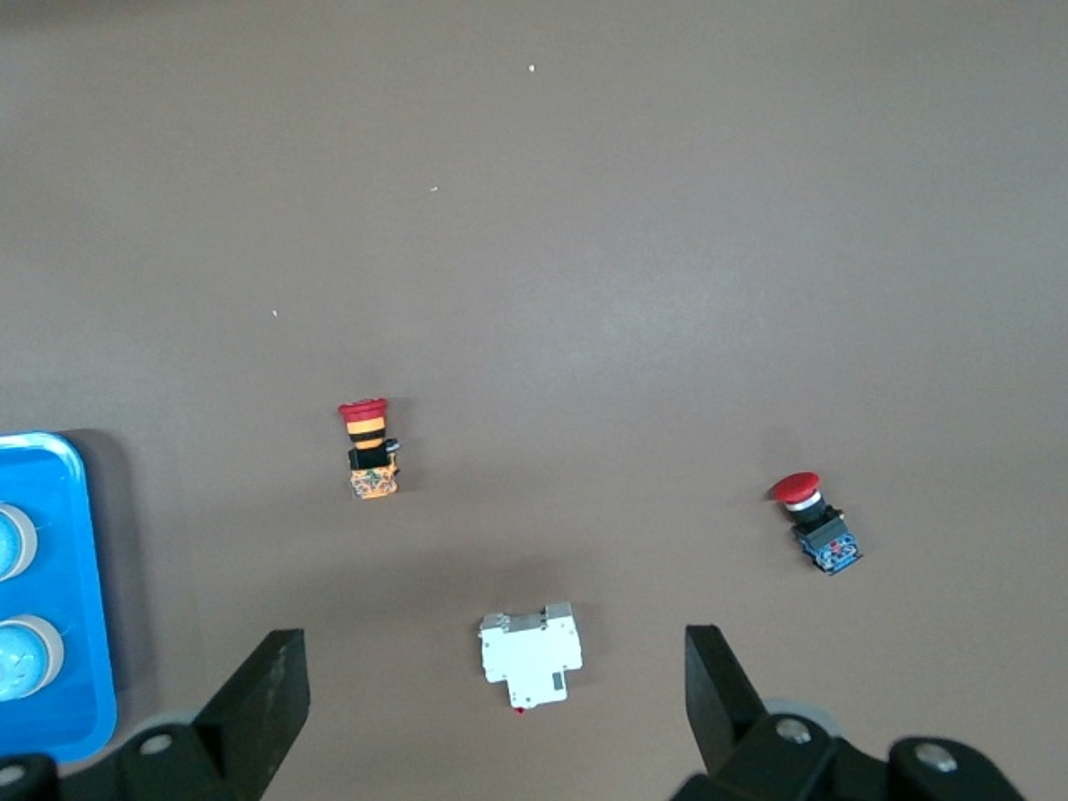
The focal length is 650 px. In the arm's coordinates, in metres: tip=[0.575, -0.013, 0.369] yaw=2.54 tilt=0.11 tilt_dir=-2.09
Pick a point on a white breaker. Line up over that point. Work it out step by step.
White breaker: at (528, 649)
Where the gripper would land: (525, 471)
Error right in the picture ≈ 0.001 m
Error up in the picture ≈ -0.136 m
Picture right, in the arm's axes = (cos(yaw), sin(yaw)) = (cos(2.54), sin(2.54)) = (-0.824, 0.566)
Picture up, in the arm's axes = (-sin(yaw), cos(yaw)) = (-0.566, -0.824)
Move = error right * picture right + error up * picture up = 0.001 * (-0.824, 0.566) + (-0.136) * (-0.566, -0.824) = (0.076, 0.113) m
Target = tip + move = (0.575, -0.013) + (0.076, 0.113) = (0.651, 0.100) m
Distance to move = sqrt(0.076^2 + 0.113^2) = 0.136 m
Lined up already (within 0.02 m)? 0.136 >= 0.02, so no
